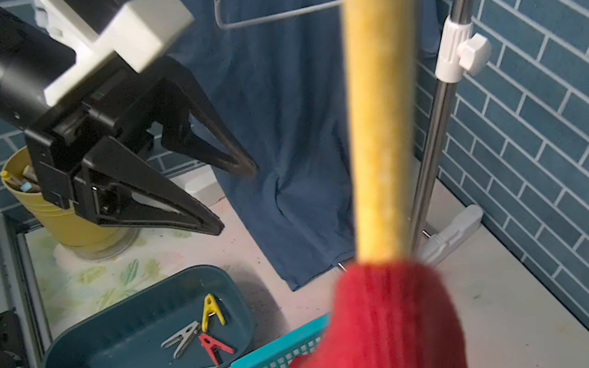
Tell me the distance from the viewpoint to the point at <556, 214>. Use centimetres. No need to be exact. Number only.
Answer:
56
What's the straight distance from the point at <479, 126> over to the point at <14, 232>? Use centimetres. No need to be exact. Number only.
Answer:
83
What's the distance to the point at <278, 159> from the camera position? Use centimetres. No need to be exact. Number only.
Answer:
72
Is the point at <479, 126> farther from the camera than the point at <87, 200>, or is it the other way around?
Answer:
point at <479, 126>
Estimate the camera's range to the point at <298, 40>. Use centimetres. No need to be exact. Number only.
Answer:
61
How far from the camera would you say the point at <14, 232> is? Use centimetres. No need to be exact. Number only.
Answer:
79
